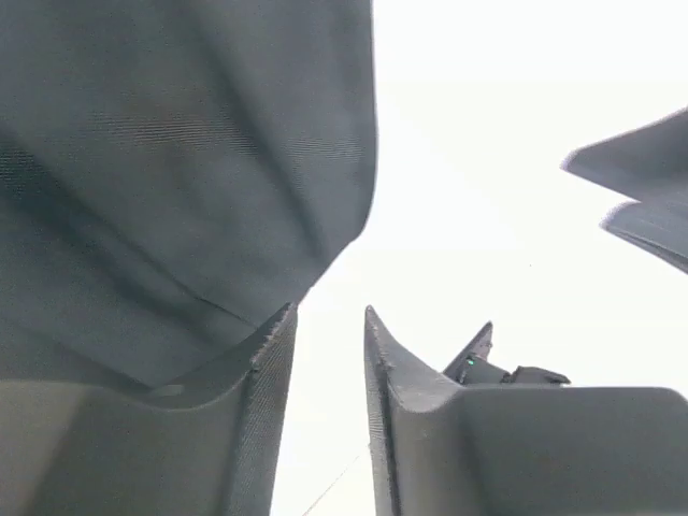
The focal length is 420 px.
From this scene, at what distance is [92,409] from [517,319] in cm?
86.4

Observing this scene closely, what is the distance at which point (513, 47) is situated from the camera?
1.541 ft

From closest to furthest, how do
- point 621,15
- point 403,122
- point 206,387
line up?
1. point 206,387
2. point 403,122
3. point 621,15

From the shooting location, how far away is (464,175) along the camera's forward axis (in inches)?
18.40

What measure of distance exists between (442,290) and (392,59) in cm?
28.2

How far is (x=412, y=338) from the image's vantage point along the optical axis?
0.483 m

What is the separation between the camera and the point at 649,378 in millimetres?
749

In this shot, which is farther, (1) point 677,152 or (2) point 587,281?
(2) point 587,281

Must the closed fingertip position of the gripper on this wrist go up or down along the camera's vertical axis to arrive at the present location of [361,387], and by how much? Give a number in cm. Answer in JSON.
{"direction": "down", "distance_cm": 11.1}

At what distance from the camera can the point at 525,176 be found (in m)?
0.621

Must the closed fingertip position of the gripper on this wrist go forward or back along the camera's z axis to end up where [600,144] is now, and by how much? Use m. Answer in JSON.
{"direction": "forward", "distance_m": 0.083}

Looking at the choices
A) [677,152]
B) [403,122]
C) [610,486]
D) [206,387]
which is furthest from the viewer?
[403,122]

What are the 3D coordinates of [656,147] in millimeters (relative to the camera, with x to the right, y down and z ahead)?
(171, -63, 229)

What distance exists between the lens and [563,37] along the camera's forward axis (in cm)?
58.6

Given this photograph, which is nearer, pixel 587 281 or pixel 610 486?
pixel 610 486

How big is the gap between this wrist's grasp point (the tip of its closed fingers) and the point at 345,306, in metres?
0.217

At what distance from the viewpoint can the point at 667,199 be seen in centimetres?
18.3

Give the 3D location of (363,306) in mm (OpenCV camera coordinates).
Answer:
(18, 41, 386)

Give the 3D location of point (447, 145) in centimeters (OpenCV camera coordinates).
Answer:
(10.3, -11.6, 41.9)

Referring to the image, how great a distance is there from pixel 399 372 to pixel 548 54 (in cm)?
61.5

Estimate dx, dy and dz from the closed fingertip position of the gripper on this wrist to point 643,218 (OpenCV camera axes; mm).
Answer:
(140, -36, 38)

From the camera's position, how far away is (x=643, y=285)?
694 millimetres

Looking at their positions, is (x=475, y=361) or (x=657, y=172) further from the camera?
(x=475, y=361)

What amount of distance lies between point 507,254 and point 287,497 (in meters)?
0.475

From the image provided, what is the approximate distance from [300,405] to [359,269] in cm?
12.6

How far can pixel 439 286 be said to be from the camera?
0.499m

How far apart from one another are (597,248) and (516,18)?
0.433 meters
